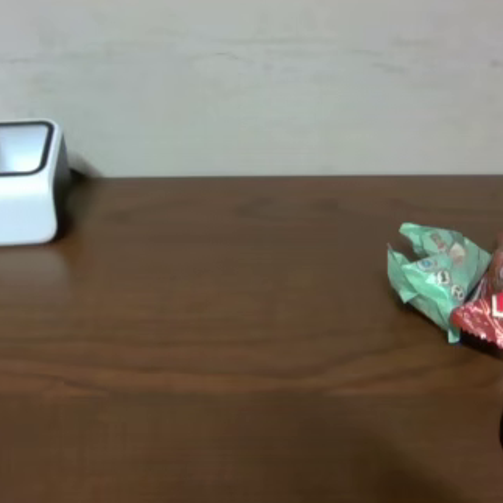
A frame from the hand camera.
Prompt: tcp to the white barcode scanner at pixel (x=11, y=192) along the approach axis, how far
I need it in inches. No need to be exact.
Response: around 14 inches

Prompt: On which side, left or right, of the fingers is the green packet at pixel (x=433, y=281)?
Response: right

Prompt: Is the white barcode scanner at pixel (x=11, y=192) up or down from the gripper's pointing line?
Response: down

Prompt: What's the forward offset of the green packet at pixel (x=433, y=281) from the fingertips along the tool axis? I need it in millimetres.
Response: around 244 millimetres

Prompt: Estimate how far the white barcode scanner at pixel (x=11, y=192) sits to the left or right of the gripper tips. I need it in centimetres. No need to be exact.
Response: 20 centimetres to the left

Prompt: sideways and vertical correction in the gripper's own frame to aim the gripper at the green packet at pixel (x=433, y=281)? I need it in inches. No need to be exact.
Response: 5 inches to the right, 4 inches down

